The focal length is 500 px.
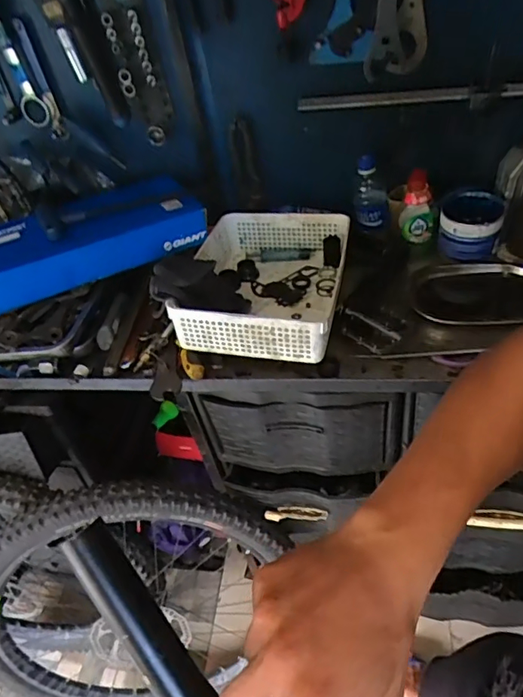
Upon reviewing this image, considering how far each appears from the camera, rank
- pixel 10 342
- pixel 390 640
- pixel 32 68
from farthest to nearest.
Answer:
pixel 32 68 > pixel 10 342 > pixel 390 640

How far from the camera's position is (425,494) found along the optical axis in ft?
1.040

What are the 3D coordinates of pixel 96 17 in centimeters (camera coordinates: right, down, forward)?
(-26.5, -53.2, 81.0)

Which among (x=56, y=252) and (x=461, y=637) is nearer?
(x=56, y=252)

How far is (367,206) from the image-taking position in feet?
3.044

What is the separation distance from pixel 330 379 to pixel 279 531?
428 millimetres

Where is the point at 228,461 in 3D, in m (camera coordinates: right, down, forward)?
(-0.063, 0.219, 0.974)

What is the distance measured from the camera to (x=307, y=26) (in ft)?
2.498

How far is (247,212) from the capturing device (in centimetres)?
95.7

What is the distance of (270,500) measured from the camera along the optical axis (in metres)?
0.941

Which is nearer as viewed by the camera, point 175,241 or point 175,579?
point 175,241

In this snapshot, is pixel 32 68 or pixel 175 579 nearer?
pixel 32 68

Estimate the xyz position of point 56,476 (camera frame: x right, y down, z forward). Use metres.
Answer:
(-0.446, 0.279, 1.095)

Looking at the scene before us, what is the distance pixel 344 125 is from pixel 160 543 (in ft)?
3.457

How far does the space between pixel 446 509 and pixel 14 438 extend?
84.6 centimetres

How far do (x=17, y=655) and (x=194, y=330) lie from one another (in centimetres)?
83.5

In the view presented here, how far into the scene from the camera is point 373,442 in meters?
0.854

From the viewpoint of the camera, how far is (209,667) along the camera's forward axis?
1.164 meters

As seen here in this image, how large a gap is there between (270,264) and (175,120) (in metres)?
0.310

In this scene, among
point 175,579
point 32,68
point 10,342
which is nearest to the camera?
point 10,342

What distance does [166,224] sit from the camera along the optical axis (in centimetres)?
86.9

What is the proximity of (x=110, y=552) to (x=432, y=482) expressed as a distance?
203 mm

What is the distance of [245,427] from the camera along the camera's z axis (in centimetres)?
87.3
